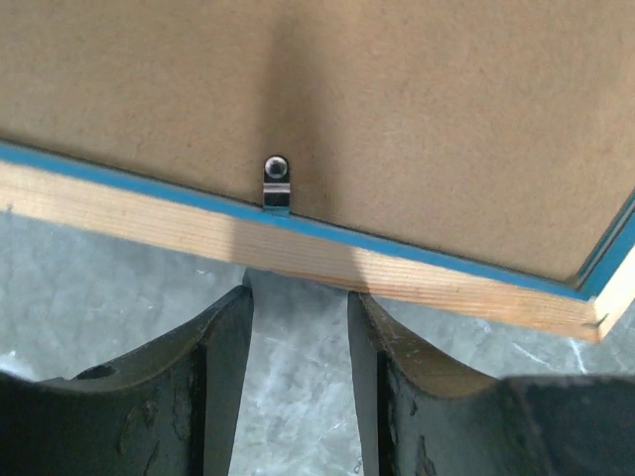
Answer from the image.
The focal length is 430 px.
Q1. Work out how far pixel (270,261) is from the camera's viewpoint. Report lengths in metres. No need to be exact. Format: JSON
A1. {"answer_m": 0.14}

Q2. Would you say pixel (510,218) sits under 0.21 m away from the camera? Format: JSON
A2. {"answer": true}

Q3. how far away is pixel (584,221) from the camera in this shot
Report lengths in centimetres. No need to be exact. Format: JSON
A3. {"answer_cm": 15}

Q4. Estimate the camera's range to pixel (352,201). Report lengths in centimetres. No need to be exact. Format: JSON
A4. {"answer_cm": 14}

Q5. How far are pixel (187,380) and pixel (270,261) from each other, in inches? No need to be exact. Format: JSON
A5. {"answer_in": 3}

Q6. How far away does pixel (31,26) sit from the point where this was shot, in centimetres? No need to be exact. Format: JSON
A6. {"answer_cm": 11}

